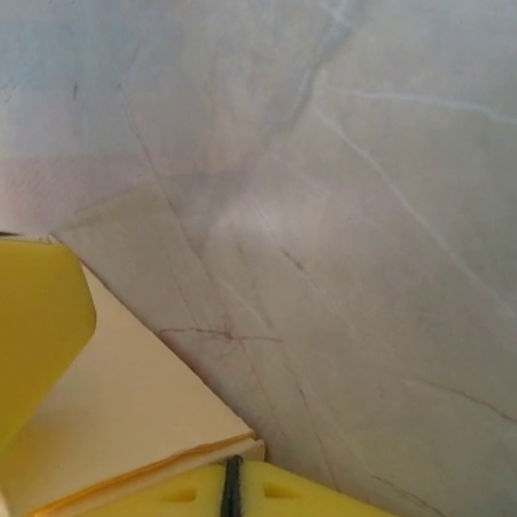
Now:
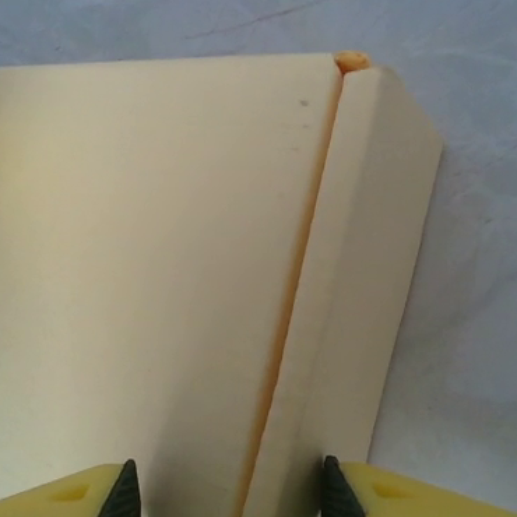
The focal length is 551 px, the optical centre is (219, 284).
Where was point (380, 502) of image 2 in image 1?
on the gripper
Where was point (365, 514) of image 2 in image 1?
on the gripper
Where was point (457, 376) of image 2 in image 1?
out of view
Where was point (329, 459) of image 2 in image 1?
on the gripper
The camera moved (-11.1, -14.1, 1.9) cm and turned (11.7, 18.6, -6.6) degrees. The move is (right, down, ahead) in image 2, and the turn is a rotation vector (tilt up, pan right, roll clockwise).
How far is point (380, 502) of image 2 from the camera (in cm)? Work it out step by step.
Same point in image 1: it moves with the camera, so can't triangulate
Depth by eye ≈ 7.3 cm
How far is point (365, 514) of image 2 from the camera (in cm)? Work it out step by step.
Same point in image 1: it moves with the camera, so can't triangulate
Depth by eye ≈ 6.9 cm
